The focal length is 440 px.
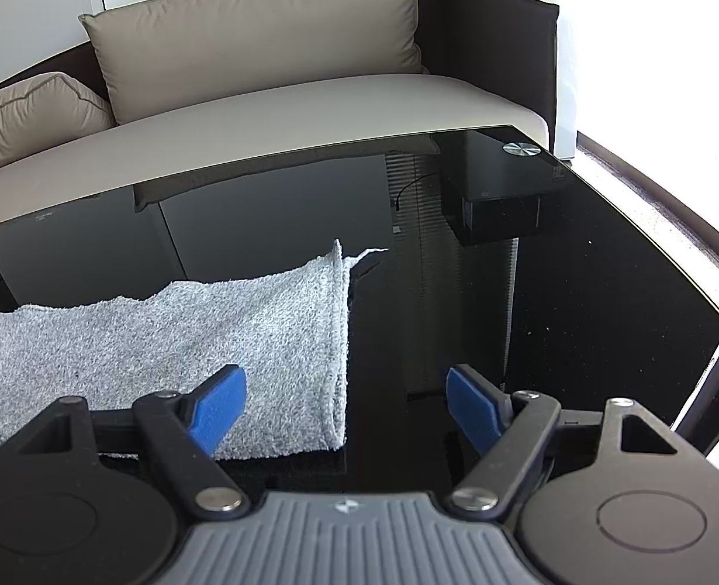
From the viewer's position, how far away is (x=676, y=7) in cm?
71.3

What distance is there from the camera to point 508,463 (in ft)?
0.23

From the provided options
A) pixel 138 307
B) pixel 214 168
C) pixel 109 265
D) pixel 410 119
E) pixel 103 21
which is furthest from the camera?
pixel 103 21

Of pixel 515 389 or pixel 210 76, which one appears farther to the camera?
pixel 210 76

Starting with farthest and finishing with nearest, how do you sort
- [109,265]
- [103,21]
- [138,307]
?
[103,21] → [109,265] → [138,307]

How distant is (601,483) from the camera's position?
0.188 ft

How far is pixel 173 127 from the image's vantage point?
0.81 metres

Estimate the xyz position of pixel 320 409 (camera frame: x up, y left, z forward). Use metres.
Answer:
(-0.049, 0.016, 0.177)

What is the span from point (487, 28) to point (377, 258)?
0.80 meters

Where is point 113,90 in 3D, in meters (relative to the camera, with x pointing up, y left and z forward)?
(0.586, 0.722, 1.028)

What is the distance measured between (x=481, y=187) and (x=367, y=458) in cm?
25.0

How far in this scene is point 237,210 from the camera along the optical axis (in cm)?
35.5

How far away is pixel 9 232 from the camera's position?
1.410ft

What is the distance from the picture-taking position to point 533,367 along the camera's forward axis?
0.19 m

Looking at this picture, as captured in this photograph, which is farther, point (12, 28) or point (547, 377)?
point (12, 28)

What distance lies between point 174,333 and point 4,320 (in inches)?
7.06

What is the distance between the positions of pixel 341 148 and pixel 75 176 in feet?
1.83

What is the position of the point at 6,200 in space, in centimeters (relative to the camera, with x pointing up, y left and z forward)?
(17.5, 71.2, 64.6)

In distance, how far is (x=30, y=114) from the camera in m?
0.89

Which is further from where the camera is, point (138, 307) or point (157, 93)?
point (157, 93)

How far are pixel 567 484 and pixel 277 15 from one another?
1167 millimetres

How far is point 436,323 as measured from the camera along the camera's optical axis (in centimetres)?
21.7

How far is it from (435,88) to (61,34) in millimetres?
1370
